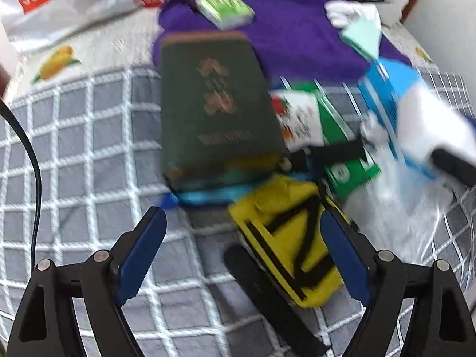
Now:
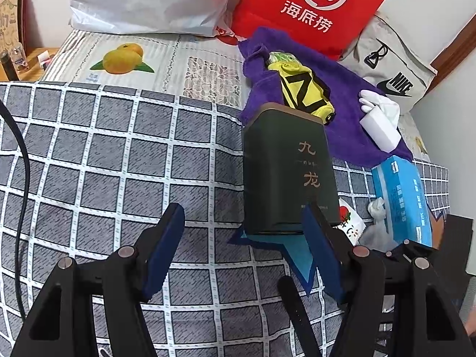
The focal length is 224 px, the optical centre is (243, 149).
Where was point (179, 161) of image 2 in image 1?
[98, 133]
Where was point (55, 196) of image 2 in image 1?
[14, 201]
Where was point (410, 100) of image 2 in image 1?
[393, 7]
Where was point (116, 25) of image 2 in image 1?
[48, 38]
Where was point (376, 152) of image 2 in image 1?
[353, 61]
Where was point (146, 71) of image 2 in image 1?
[75, 64]
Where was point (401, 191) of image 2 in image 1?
[398, 98]
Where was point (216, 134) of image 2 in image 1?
[131, 96]
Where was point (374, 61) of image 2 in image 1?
out of view
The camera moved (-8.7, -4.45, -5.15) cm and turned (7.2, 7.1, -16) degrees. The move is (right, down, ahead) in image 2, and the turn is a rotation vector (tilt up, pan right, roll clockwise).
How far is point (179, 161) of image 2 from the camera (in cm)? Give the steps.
In image 1: (98, 133)
Lens distortion: too large to triangulate
Depth by eye ≈ 21.4 cm
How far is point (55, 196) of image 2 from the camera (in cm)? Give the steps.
In image 1: (14, 201)
Lens distortion: too large to triangulate
Depth by eye ≈ 14.9 cm
